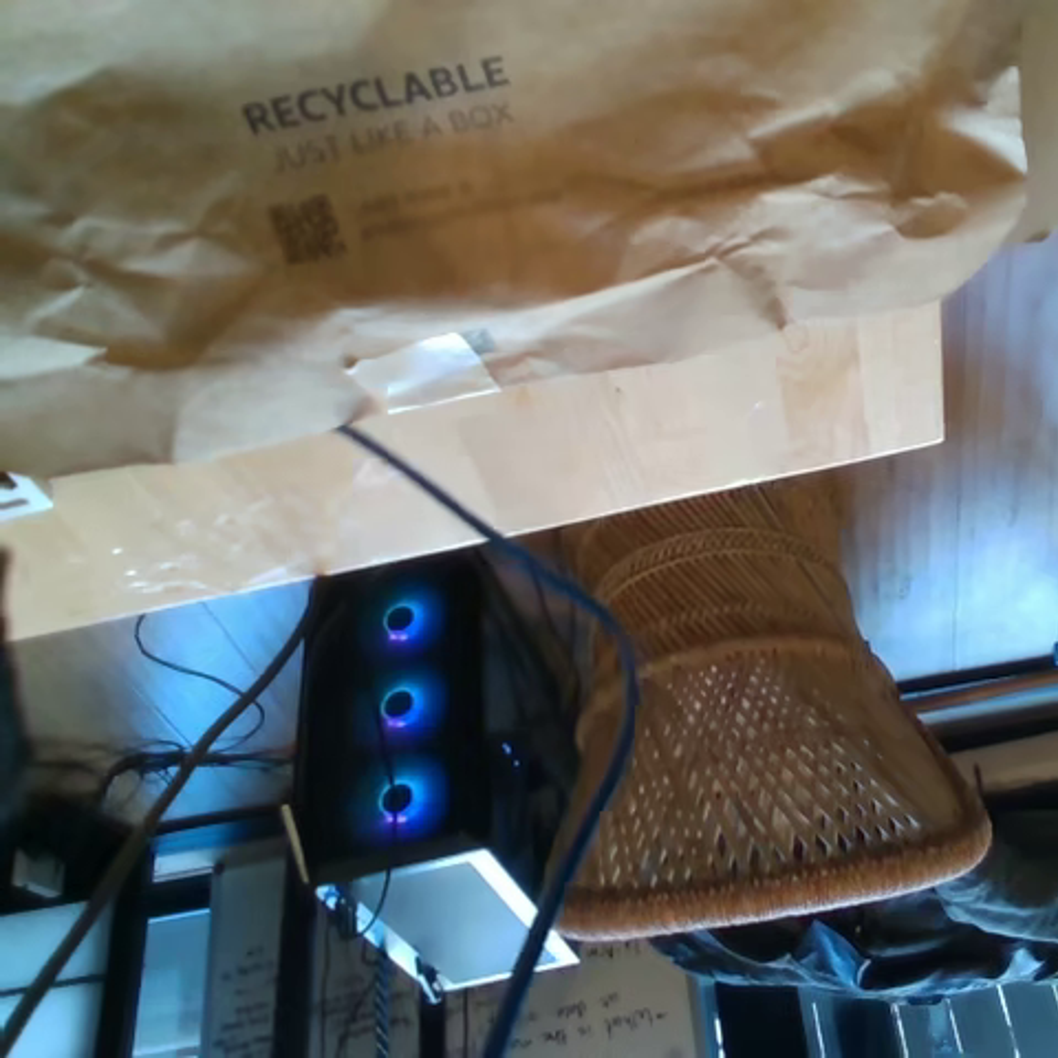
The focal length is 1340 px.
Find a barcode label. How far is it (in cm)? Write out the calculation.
Pixel: (305, 225)
Edge pixels: (278, 238), (338, 223)
Apparent size = sqrt((338 - 278)**2 + (238 - 223)**2) = 62 px
Physical size ~ 2.3 cm
Depth = focal length * physical size / apparent size = 1340 * 2.3 / 62 = 49.7 cm
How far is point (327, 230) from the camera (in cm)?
50.8
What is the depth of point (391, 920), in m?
1.89
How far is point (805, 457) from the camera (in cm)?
77.2
